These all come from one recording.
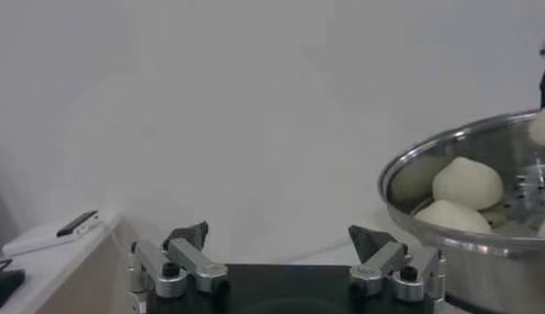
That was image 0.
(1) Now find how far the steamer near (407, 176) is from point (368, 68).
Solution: Roughly 249mm.
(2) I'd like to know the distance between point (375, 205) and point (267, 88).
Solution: Roughly 296mm.
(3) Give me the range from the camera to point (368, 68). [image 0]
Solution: Roughly 633mm.
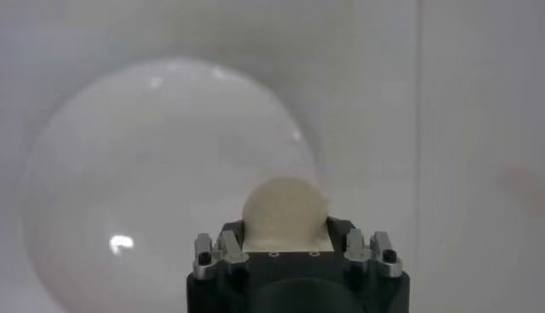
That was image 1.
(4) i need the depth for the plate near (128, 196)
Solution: Roughly 308mm.
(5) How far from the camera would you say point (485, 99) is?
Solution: Roughly 470mm.
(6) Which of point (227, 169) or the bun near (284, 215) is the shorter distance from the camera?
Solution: The bun near (284, 215).
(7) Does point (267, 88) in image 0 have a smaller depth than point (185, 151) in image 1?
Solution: No.
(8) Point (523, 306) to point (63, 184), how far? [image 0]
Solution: Roughly 729mm.
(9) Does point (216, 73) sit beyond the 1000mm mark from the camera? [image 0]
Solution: No.
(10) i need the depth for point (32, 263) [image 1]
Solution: Roughly 280mm.
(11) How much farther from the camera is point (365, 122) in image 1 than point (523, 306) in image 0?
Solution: 147mm.
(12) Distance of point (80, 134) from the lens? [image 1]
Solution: Roughly 287mm.
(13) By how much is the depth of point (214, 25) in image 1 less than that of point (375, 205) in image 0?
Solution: 353mm.
